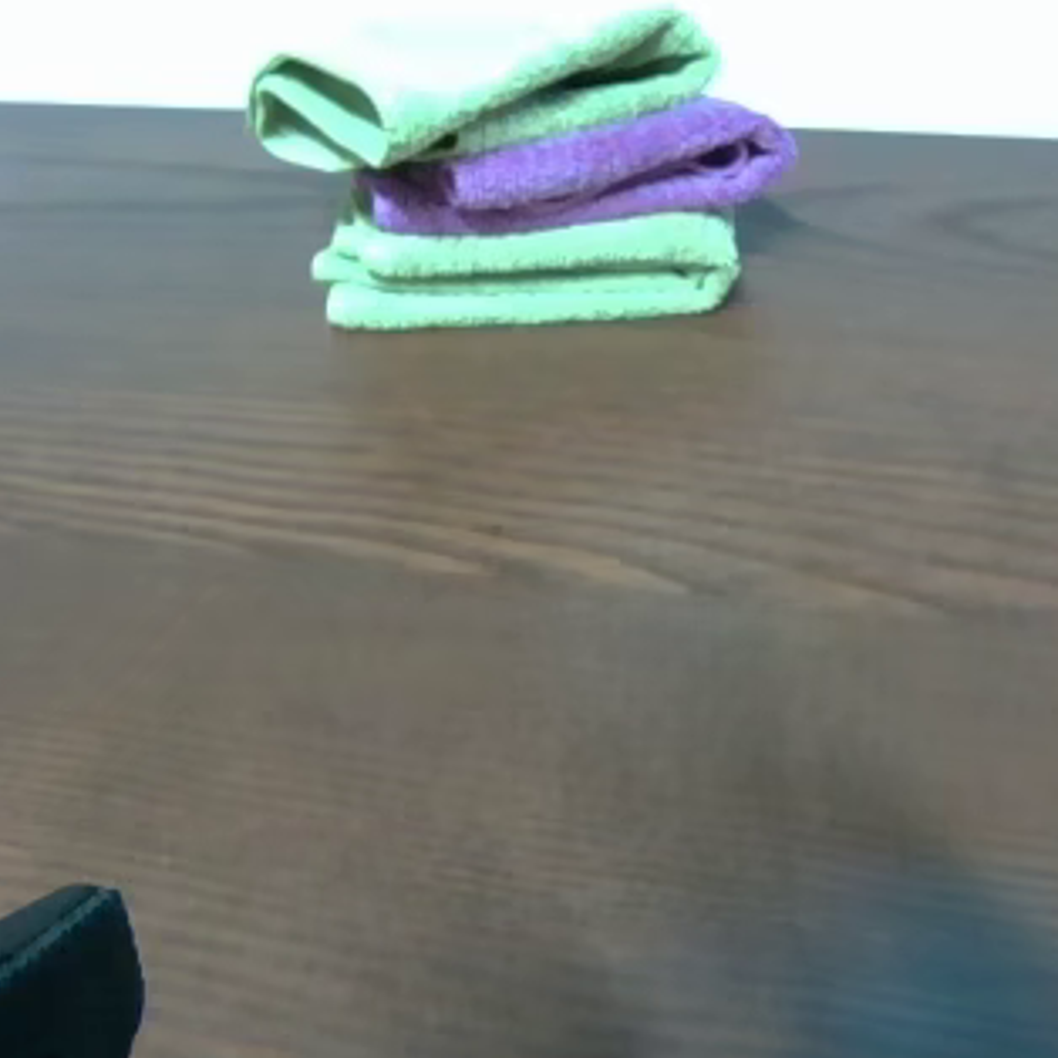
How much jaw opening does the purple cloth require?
Approximately 0.032 m
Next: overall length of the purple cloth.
Approximately 0.162 m
